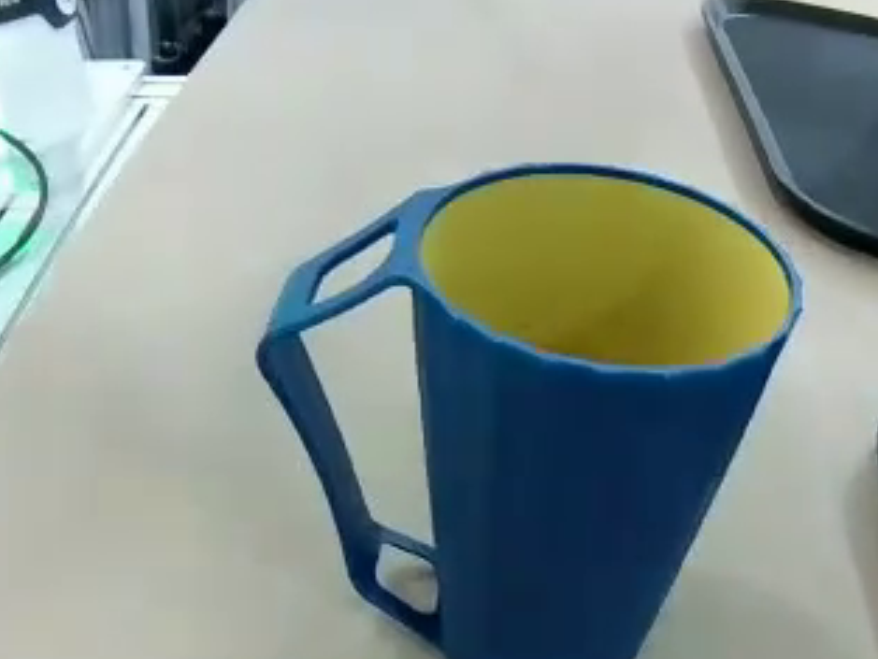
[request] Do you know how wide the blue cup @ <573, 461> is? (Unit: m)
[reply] 0.100
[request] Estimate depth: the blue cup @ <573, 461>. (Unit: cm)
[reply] 18.7
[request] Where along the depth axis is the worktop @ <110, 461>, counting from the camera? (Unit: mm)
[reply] 305
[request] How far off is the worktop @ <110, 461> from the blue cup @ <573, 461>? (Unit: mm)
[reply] 181
